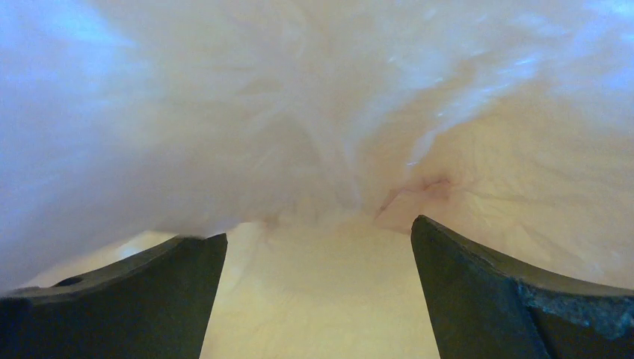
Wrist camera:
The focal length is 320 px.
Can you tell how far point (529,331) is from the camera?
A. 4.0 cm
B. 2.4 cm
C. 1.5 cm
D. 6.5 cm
D

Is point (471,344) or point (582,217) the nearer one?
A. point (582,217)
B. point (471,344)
B

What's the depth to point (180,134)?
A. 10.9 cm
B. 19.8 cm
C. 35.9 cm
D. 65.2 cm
B

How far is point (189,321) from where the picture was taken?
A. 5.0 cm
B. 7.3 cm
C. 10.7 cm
C

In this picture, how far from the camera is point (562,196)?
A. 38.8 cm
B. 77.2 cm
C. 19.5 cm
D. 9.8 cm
C

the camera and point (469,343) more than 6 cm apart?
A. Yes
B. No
A

